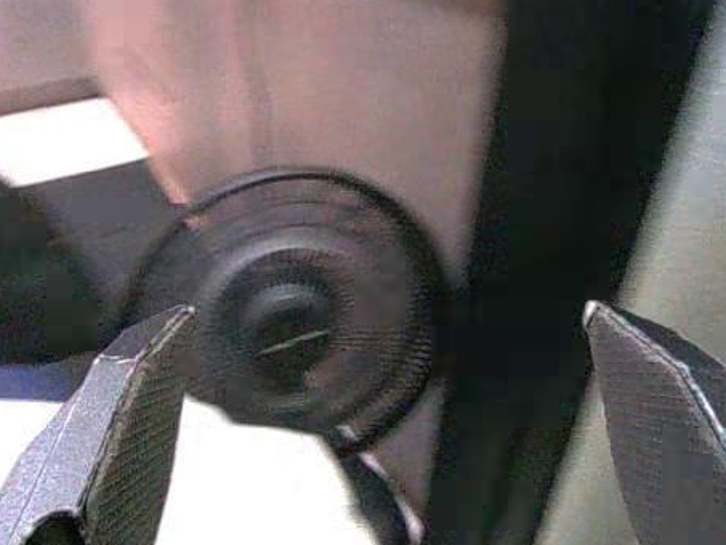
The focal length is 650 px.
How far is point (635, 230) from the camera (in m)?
0.391
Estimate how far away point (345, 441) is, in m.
0.652
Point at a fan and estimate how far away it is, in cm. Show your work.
Location: (311, 279)
Edge pixels: (179, 221), (425, 385)
Size in the image = √((425 - 179)² + (385 - 221)²) = 296 px
Actual size ≈ 29.0 cm
Depth = focal length × actual size / size in the image = 650 × 29.0 / 296 = 63.7 cm
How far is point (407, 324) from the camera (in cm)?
64.3
